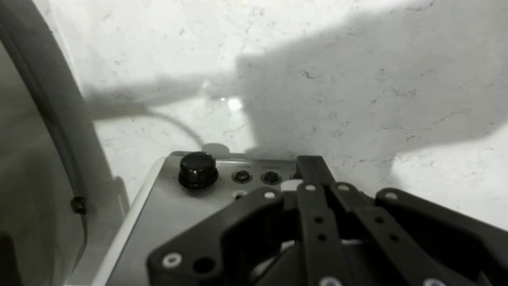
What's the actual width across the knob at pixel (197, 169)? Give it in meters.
0.027 m
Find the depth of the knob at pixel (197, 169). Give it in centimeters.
20.6 cm
